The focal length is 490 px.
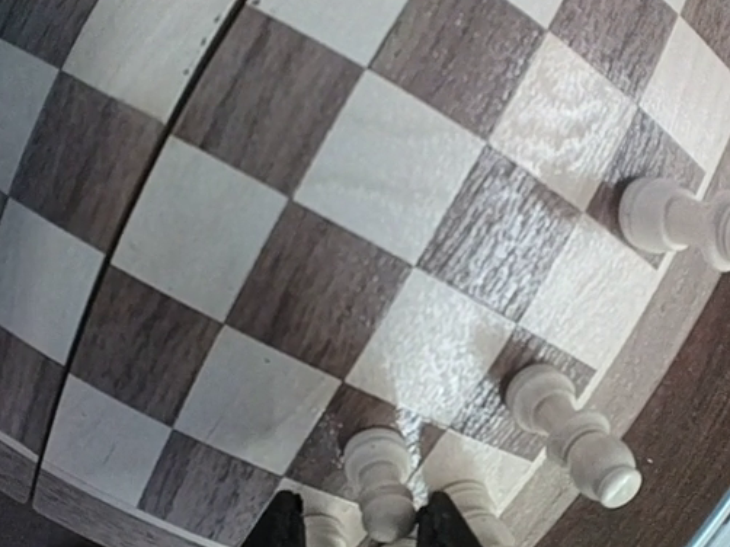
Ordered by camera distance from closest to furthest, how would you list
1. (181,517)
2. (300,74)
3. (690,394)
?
(300,74) → (181,517) → (690,394)

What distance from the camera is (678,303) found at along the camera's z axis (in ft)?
0.384

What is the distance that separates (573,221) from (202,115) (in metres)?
0.085

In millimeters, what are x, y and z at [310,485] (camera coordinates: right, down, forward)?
(-14, 53, 115)

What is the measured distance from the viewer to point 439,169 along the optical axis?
0.327 ft

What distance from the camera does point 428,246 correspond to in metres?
0.104

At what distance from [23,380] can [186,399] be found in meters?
0.044

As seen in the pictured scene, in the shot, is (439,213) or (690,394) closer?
(439,213)

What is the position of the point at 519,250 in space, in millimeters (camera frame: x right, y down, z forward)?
(35, -5, 107)

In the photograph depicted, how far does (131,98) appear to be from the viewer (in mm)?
88

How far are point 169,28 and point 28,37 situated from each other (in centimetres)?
3.4

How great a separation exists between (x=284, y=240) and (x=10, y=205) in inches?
2.53

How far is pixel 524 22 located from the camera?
94 millimetres

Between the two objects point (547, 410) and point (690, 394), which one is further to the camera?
point (690, 394)

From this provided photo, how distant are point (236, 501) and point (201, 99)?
0.096m

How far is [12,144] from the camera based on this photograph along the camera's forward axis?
8.6 centimetres

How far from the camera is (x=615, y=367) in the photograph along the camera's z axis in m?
0.119

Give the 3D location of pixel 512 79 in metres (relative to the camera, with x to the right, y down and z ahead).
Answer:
(0.032, -0.042, 0.097)

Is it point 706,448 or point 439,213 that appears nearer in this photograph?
point 439,213

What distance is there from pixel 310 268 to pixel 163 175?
0.036 m

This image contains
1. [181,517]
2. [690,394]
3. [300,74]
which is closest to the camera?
[300,74]

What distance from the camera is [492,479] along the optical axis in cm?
12.3

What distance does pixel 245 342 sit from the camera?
0.104 meters
